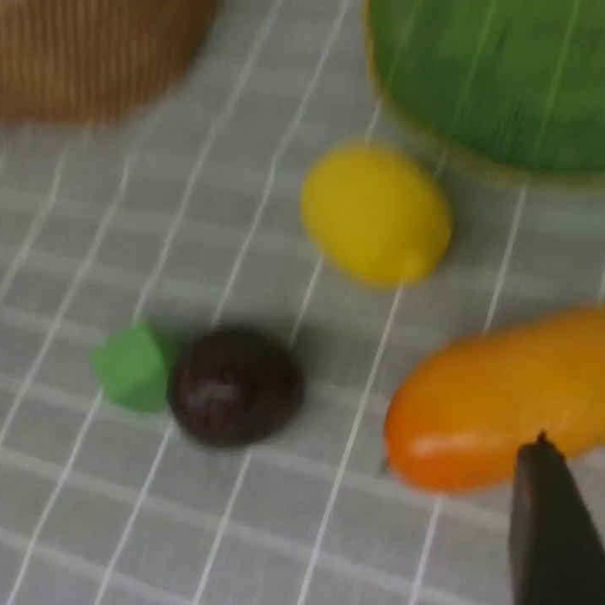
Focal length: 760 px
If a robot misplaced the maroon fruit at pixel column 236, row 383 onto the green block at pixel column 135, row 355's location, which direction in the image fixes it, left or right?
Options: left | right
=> right
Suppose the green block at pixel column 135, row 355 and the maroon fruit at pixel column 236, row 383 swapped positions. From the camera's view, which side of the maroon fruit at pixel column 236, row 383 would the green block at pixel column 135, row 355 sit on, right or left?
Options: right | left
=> right
